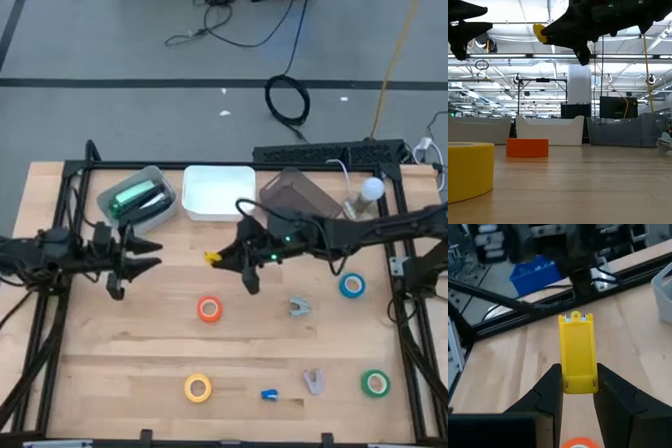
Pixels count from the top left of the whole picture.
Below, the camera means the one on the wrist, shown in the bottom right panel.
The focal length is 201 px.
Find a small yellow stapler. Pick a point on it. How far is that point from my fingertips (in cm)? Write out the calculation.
Where the fingertips would meet: pixel (575, 370), depth ≈ 10.9 cm
Small yellow stapler: pixel (577, 351), depth ≈ 9.3 cm
Forward = object depth − fingertip depth = 9.3 − 10.9 = -1.6 cm
Right of the fingertips ≈ -0.1 cm
Down from the fingertips ≈ -1.2 cm
Straight-line distance = √(forward² + right² + down²) = √((-1.6)² + (-0.1)² + (-1.2)²) = 2.0 cm
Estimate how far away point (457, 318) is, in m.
0.552
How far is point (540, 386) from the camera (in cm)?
7.6
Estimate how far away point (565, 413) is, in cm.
32.8
